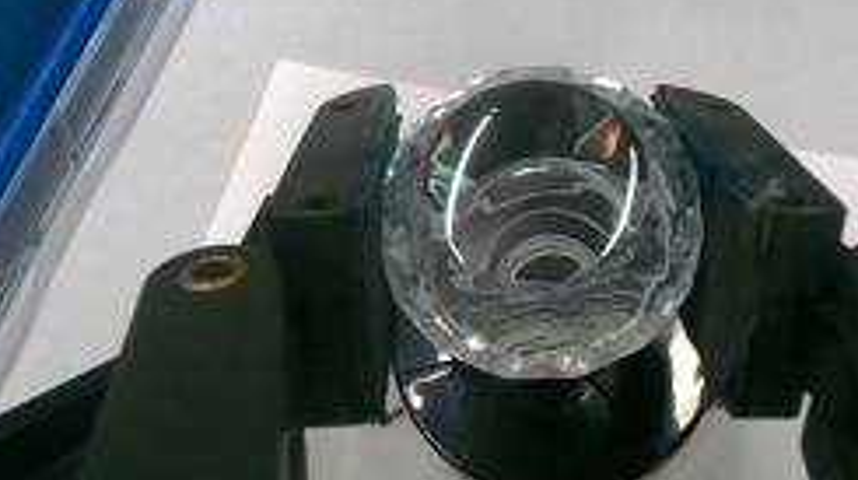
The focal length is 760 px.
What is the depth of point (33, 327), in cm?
14.6
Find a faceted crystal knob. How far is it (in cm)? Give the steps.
Location: (541, 187)
Edge pixels: (541, 71), (541, 376)
Apparent size = 376 - 71 = 305 px
Physical size: about 3.7 cm
Depth = focal length * physical size / apparent size = 760 * 3.7 / 305 = 9.2 cm
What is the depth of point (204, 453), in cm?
5.6
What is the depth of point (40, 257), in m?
0.153
